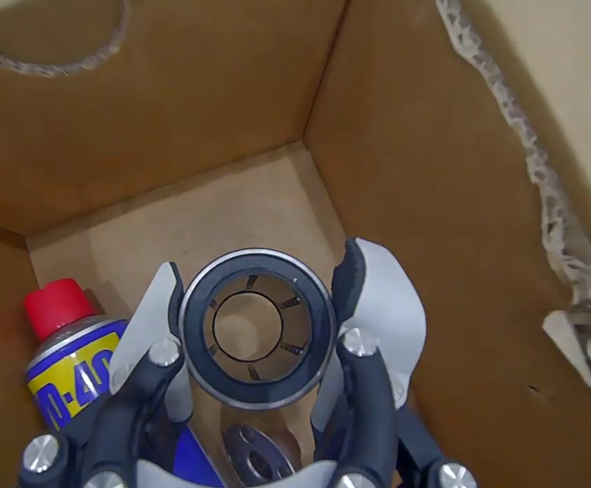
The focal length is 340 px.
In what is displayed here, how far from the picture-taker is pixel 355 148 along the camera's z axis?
0.191 m

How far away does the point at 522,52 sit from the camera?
0.327 feet

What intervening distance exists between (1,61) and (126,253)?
5.64 inches

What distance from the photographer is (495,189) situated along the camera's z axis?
11.6 centimetres

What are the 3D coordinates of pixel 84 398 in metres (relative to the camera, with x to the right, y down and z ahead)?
(-0.103, 0.075, 0.144)

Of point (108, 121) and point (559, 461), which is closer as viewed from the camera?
point (559, 461)

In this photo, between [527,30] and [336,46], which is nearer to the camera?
[527,30]

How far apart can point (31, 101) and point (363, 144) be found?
150 millimetres

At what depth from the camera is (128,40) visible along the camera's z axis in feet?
0.376

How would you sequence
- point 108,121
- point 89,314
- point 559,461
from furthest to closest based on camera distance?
1. point 89,314
2. point 108,121
3. point 559,461

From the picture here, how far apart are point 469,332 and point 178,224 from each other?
186mm

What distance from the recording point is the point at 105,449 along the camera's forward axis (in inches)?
2.28

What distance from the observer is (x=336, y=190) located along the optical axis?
0.238 m

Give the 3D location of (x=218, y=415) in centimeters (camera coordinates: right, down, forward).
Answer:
(-5.2, 11.5, 21.0)

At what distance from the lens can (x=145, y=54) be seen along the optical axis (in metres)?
0.123

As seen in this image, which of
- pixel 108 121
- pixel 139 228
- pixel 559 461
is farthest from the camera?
pixel 139 228

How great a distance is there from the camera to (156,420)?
0.073 metres

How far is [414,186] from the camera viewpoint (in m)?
0.155

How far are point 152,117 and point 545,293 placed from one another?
0.174 metres

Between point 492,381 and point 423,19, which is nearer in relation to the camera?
point 423,19

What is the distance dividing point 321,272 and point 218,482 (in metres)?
0.143

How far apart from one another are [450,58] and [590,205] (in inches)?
2.33

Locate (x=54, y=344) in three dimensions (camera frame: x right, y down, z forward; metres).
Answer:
(-0.122, 0.050, 0.148)
